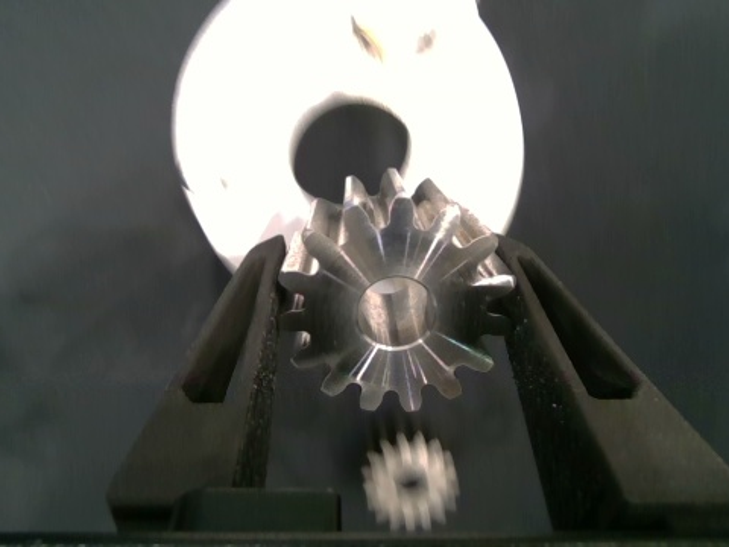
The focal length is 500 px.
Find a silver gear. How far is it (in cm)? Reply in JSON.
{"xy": [392, 272], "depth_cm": 10.0}
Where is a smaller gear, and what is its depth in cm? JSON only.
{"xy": [410, 473], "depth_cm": 21.8}
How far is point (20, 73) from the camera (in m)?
0.20
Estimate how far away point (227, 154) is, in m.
0.20
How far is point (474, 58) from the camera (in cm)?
19.0
